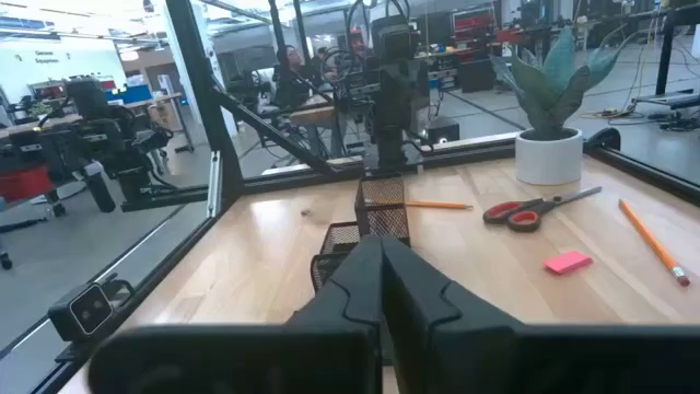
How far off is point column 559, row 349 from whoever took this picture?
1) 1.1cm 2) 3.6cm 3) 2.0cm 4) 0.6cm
2
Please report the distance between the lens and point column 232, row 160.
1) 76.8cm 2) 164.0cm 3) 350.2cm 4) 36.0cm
1
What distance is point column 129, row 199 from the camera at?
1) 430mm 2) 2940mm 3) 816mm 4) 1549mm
3
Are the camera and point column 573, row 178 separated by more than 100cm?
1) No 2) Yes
1
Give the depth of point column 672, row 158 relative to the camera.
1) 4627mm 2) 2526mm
2
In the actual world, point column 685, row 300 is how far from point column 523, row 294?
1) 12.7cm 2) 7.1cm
1
